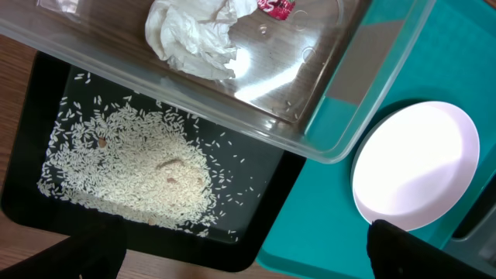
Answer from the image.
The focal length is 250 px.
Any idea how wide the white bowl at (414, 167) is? 0.186 meters.
